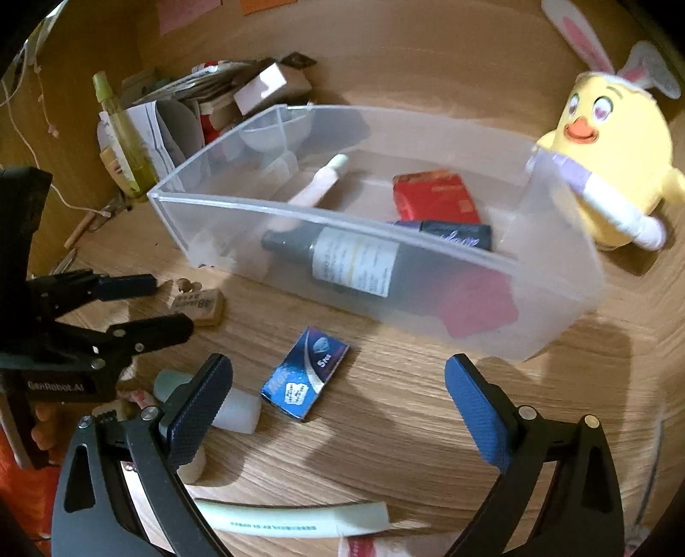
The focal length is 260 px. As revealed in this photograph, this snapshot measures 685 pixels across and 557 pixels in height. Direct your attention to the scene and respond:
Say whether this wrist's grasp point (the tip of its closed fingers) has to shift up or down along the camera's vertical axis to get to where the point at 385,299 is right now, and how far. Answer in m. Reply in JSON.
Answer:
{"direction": "up", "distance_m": 0.029}

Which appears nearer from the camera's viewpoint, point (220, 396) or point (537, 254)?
point (220, 396)

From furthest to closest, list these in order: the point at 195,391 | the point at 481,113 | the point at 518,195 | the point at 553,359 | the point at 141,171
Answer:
the point at 141,171 → the point at 481,113 → the point at 518,195 → the point at 553,359 → the point at 195,391

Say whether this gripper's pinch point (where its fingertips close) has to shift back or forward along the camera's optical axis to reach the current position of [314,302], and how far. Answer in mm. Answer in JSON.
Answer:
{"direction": "forward", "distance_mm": 38}

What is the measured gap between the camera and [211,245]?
16.4 centimetres

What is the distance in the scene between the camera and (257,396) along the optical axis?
0.133m

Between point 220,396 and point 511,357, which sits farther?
point 511,357

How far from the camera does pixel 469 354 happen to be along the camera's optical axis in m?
0.135

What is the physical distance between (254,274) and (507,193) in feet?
0.739

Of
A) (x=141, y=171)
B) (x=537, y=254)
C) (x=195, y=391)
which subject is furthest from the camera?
(x=141, y=171)

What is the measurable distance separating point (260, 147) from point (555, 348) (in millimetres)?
291

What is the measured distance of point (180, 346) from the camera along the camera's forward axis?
154 millimetres

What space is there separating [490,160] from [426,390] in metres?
0.189

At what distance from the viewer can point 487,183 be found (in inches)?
7.75

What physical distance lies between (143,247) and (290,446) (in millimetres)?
251

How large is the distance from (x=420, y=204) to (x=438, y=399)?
13.0 cm

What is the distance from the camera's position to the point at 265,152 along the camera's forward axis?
0.747 ft

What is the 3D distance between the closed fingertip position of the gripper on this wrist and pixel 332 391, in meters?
0.020

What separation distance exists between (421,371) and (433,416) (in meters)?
0.026

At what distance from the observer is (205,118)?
24.8 centimetres

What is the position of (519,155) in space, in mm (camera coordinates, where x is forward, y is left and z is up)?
(160, -151, 107)

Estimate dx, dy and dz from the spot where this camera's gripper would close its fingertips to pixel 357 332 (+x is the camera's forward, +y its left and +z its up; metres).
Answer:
(0.022, -0.011, 0.009)

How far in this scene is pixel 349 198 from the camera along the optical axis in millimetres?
230

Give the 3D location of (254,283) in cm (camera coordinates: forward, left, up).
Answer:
(18.2, 5.9, 0.1)

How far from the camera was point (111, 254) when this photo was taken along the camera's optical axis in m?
0.234

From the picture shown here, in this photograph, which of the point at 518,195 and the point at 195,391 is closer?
the point at 195,391

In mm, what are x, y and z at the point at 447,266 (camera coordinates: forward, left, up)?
(91, -40, 7)
